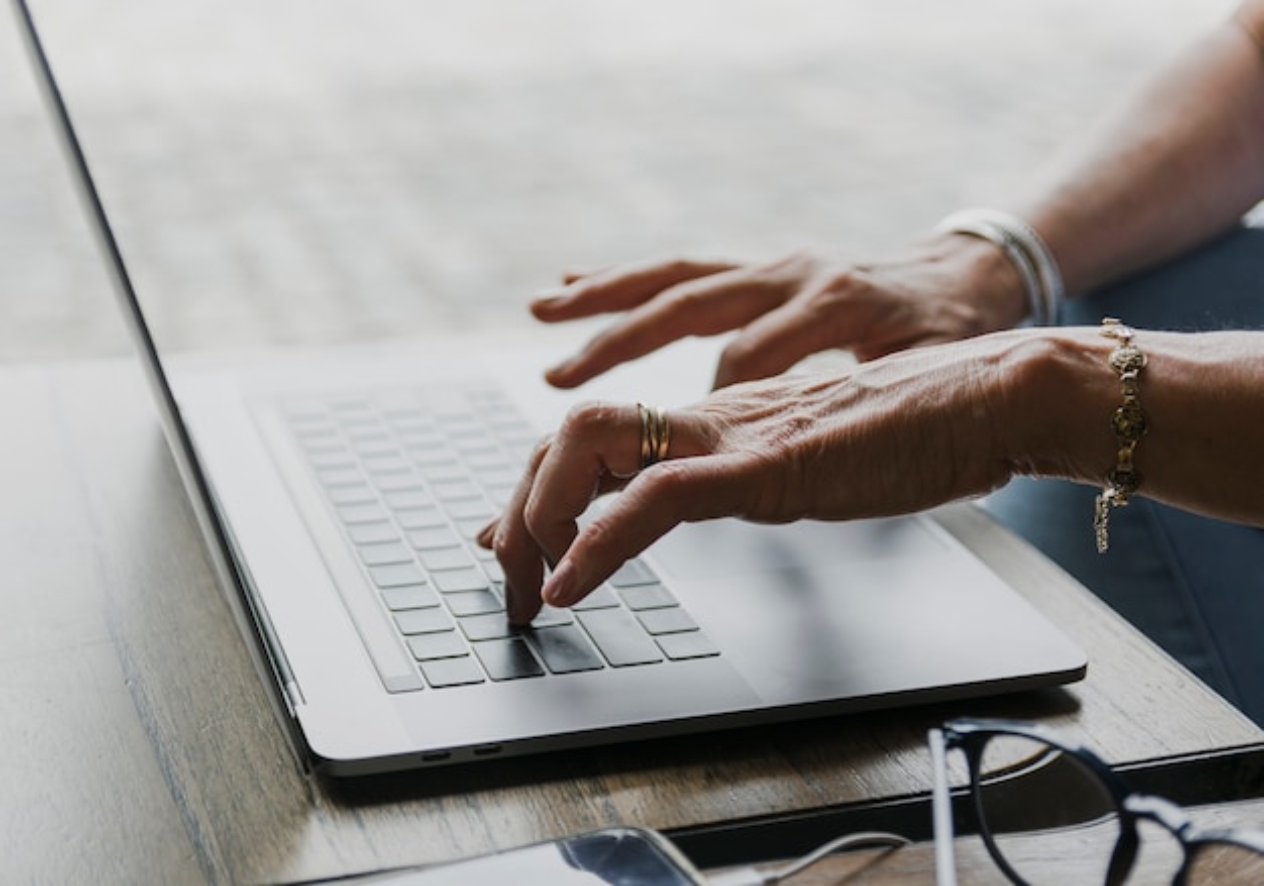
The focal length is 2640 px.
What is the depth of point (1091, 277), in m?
1.279
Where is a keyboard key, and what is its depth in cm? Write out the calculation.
Position in the image: (620, 638)
Endpoints: (582, 612), (661, 660)
Size in the image = √((661 − 582)² + (660 − 612)²) = 92 px
Actual size ≈ 3.4 cm
Distance = focal length × actual size ÷ size in the image = 2640 × 3.4 ÷ 92 = 97.6 cm
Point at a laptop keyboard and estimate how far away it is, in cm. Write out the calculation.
Position in the image: (435, 554)
Endpoints: (289, 400), (633, 667)
Size in the image = √((633 − 289)² + (667 − 400)²) = 435 px
Actual size ≈ 17.4 cm
Distance = focal length × actual size ÷ size in the image = 2640 × 17.4 ÷ 435 = 105.6 cm
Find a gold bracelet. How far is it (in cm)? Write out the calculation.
Position in the image: (1121, 428)
Endpoints: (1105, 551), (1129, 327)
Size in the image = √((1129 − 1105)² + (551 − 327)²) = 225 px
Actual size ≈ 8.4 cm
Distance = focal length × actual size ÷ size in the image = 2640 × 8.4 ÷ 225 = 98.6 cm
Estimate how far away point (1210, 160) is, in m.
1.318
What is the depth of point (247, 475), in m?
1.113
